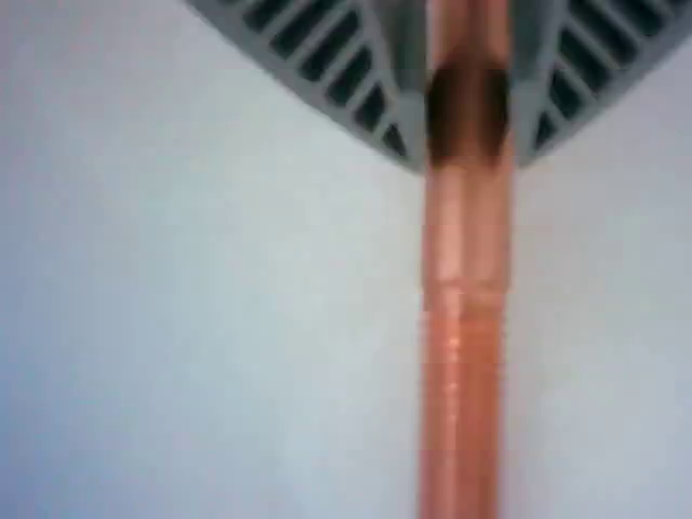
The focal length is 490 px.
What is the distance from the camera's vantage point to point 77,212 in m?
0.14

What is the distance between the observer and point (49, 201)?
0.454 ft

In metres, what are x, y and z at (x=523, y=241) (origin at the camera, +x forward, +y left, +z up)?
(0.138, -0.050, 0.005)

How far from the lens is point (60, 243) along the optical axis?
0.14 meters

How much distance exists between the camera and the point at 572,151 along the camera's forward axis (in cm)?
13.4

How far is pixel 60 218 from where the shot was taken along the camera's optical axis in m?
0.14

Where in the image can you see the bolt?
(465, 358)

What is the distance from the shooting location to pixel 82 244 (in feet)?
0.46

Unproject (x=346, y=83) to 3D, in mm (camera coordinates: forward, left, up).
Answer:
(75, 0, 27)

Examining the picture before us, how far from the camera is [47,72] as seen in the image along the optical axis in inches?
5.17

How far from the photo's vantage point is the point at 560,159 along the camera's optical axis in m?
0.13
